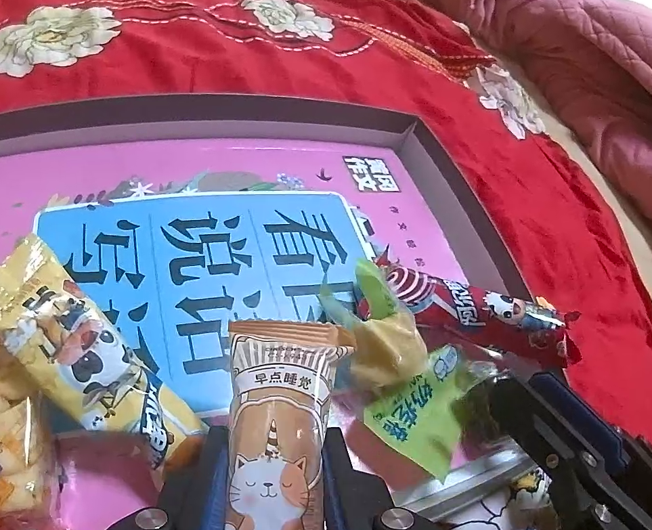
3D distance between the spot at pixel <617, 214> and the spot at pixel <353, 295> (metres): 0.46
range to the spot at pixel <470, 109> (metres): 0.39
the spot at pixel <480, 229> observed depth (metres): 0.24
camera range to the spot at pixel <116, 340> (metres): 0.11
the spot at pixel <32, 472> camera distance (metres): 0.09
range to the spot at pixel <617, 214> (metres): 0.45
